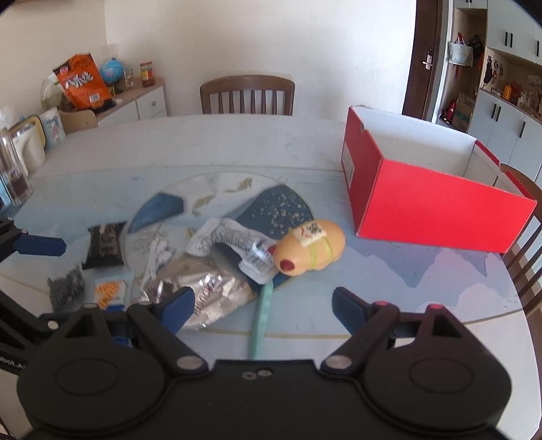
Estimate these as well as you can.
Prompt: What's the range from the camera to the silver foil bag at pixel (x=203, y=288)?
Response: ~7.8 inches.

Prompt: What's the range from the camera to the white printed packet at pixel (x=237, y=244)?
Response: ~10.1 inches.

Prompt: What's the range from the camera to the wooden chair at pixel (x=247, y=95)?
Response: ~43.8 inches.

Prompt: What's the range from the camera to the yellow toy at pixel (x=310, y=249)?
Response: ~8.8 inches.

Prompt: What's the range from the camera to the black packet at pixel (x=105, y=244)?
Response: ~9.6 inches.

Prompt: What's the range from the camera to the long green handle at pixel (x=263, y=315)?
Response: ~8.5 inches.

